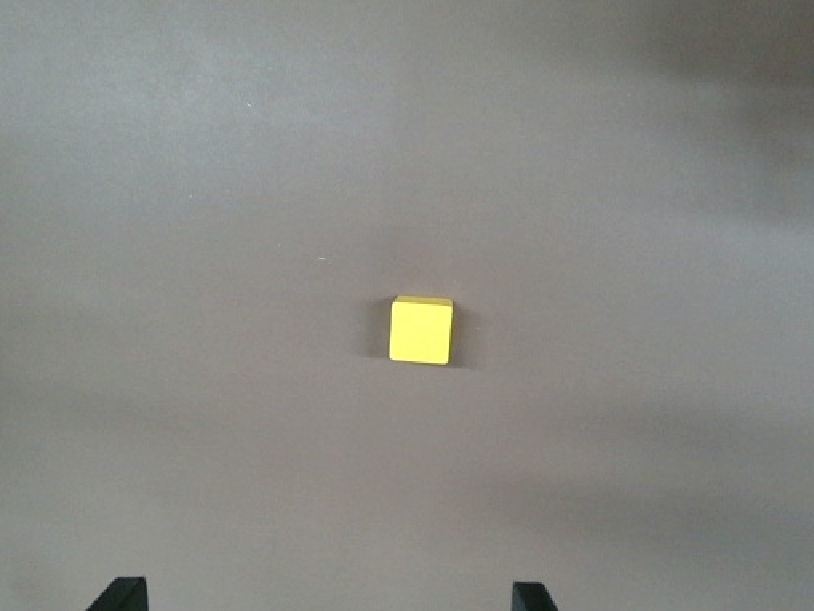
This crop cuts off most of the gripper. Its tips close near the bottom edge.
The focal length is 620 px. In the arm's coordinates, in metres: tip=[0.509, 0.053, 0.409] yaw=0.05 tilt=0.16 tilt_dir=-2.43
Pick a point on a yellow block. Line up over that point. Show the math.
Yellow block: pixel (421, 320)
Spot straight below the gripper: (415, 348)
Error right in the image ≈ 0.005 m
Error up in the image ≈ 0.024 m
Image right, in the arm's axes = (cos(yaw), sin(yaw)) = (cos(0.05), sin(0.05)) = (0.999, 0.050)
Image up, in the arm's axes = (-sin(yaw), cos(yaw)) = (-0.050, 0.999)
Move = error right × image right + error up × image up = 0.005 × (0.999, 0.050) + 0.024 × (-0.050, 0.999) = (0.004, 0.024) m
Target = tip + move = (0.509, 0.053) + (0.004, 0.024) = (0.513, 0.077) m
Length of the move = √(0.004² + 0.024²) = 0.024 m
Already lined up (within 0.02 m)? 0.024 ≥ 0.02, so no
